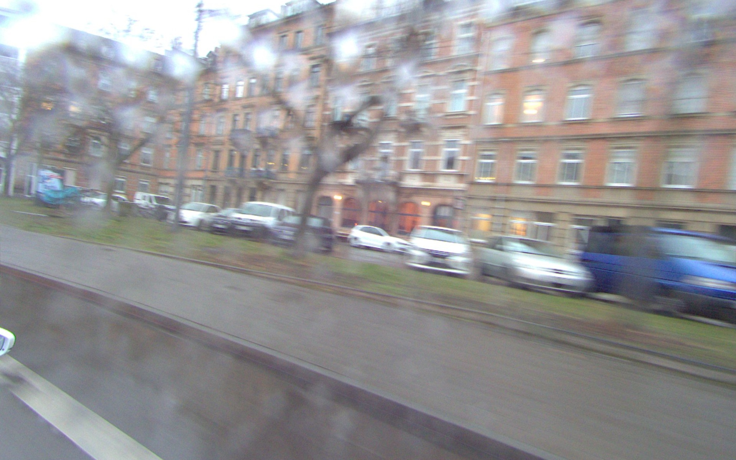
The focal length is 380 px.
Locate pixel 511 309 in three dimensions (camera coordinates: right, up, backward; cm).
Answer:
(249, -117, -663)

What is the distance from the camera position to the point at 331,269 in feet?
31.0

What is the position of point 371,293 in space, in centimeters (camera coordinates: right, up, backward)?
(3, -96, -710)

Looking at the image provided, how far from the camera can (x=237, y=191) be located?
3743 centimetres

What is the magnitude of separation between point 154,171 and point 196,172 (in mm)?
8610

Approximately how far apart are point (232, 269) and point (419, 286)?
4.29 m

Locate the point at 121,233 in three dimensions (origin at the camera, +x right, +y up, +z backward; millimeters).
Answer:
(-8731, 223, -13318)

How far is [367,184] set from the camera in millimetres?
27243

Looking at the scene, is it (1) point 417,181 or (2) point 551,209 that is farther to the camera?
(1) point 417,181

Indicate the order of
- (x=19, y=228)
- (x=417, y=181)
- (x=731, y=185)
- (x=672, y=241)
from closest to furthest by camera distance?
1. (x=672, y=241)
2. (x=19, y=228)
3. (x=731, y=185)
4. (x=417, y=181)

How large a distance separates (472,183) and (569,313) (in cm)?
1756

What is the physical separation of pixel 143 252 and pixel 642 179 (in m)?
21.6

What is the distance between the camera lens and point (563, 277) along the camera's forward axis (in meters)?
8.73

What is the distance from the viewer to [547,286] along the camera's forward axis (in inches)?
345

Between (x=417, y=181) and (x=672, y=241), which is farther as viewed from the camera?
(x=417, y=181)

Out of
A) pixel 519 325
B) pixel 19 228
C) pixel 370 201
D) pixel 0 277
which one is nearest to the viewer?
pixel 519 325

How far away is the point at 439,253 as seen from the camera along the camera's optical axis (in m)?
10.3

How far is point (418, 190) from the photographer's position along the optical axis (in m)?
25.6

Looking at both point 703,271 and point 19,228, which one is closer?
point 703,271

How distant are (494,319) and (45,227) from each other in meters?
15.7

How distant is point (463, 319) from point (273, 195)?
3046 cm

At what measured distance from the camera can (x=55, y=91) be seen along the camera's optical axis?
57.9 feet

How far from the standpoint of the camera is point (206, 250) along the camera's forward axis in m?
11.3
